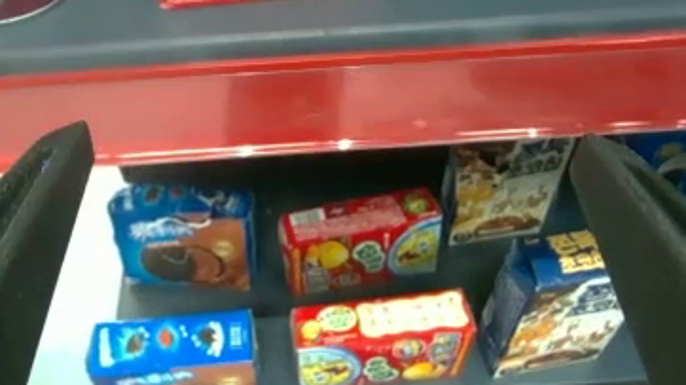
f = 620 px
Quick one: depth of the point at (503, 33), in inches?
Looks like 10.1 inches.

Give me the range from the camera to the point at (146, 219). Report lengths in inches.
About 22.6 inches from the camera.

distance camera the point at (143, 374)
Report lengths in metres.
Somewhere near 0.491 metres.

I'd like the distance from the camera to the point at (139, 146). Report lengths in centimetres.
25.4 centimetres from the camera.

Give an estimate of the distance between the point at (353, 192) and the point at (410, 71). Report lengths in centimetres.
It's about 38.8 centimetres.

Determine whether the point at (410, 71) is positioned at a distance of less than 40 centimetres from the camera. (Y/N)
Y

